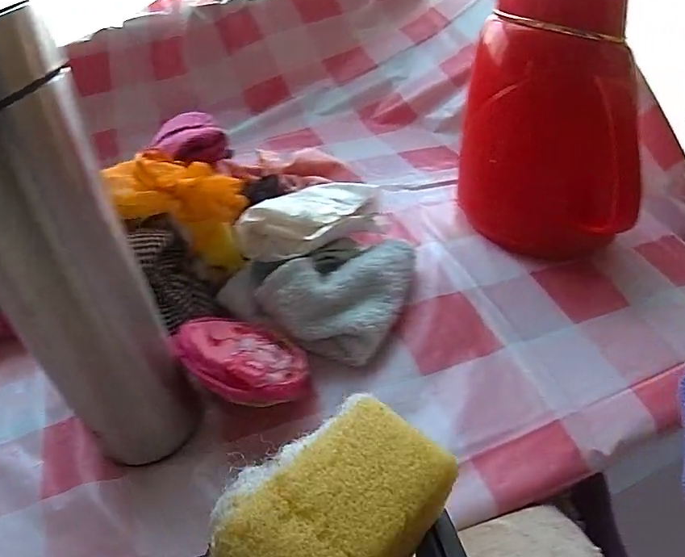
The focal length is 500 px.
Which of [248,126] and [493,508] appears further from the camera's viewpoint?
[248,126]

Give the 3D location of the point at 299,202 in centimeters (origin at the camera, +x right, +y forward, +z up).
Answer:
(-2.6, 30.3, 4.7)

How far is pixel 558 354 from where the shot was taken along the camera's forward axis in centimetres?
27.3

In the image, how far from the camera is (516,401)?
24.9 centimetres

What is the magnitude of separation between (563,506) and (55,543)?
0.873ft

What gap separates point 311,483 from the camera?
0.085 m

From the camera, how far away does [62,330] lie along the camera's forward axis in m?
0.172

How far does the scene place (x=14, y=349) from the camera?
1.041 feet

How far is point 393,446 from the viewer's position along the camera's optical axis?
0.093m

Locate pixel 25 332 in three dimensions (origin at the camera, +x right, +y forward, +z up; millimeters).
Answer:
(-128, 171, -16)

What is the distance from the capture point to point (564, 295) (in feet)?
1.031

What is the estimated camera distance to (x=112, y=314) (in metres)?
0.184

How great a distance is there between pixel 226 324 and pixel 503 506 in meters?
0.168

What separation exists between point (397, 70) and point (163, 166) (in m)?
0.393

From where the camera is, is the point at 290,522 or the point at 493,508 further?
the point at 493,508

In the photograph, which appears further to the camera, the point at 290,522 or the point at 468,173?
the point at 468,173

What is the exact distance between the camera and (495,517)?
0.203 m

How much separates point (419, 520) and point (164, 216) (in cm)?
26.1

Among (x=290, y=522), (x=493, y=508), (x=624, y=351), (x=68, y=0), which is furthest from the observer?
(x=68, y=0)

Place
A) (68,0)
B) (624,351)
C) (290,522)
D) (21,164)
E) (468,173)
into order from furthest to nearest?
(68,0)
(468,173)
(624,351)
(21,164)
(290,522)

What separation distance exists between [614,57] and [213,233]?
277 millimetres

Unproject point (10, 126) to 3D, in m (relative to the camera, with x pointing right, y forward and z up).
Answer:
(-0.100, 0.125, 0.053)

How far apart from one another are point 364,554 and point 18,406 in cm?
29.6
